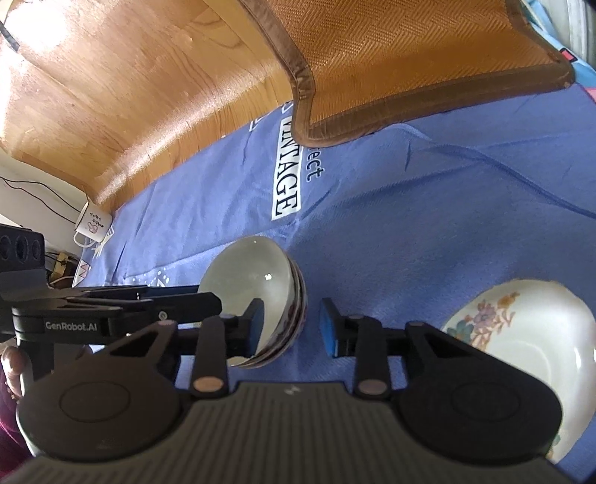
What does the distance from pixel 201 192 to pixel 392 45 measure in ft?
1.121

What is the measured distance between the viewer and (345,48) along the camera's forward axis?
1.026 ft

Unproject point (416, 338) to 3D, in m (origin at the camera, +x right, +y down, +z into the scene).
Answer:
(0.042, 0.033, 0.080)

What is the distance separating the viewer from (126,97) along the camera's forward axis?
41.8cm

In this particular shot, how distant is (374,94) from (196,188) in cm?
28.6

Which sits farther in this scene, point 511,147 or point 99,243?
point 99,243

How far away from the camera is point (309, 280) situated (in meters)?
0.215

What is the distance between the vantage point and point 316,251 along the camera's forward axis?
222 millimetres

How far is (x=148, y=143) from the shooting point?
0.528 m

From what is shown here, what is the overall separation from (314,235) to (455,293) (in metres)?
0.121

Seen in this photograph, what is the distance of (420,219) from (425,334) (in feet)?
0.394

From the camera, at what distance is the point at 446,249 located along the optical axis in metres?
0.164

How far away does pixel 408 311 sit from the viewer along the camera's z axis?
0.161 meters

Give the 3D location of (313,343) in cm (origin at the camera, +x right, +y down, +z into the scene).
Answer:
(1.8, 7.7, 19.2)

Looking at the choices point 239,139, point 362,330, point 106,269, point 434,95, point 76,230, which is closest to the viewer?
point 362,330

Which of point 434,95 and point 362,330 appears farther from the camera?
point 434,95

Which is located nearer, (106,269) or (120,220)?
(106,269)

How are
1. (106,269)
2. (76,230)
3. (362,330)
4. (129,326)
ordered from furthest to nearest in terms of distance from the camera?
1. (76,230)
2. (106,269)
3. (129,326)
4. (362,330)

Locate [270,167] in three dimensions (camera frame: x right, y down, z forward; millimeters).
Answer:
(-22, -83, 320)

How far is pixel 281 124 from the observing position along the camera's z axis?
1.168 feet

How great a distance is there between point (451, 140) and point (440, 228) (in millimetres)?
83

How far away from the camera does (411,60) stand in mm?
260

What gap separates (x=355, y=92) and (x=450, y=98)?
114 millimetres
